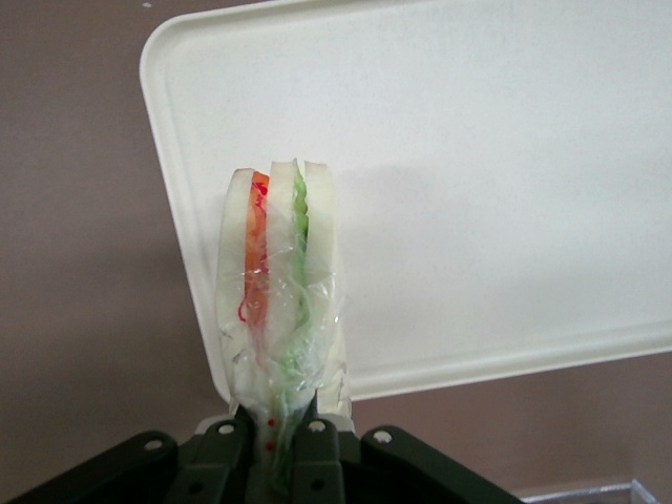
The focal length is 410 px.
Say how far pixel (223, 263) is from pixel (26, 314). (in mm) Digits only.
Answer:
240
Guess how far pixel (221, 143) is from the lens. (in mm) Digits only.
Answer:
267
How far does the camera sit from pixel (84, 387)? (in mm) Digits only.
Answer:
304
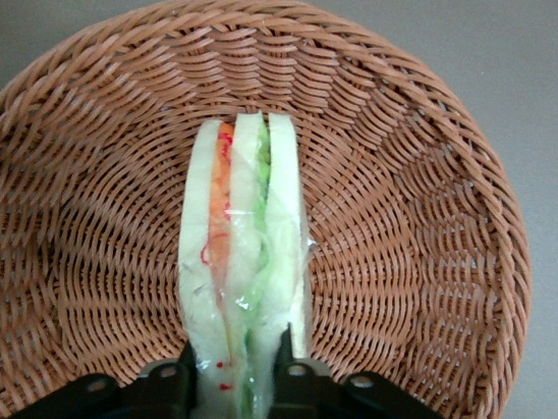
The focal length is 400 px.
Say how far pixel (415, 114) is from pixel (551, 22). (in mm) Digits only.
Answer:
131
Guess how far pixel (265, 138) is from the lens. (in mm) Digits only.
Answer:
160
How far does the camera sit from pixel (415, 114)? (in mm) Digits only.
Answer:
189
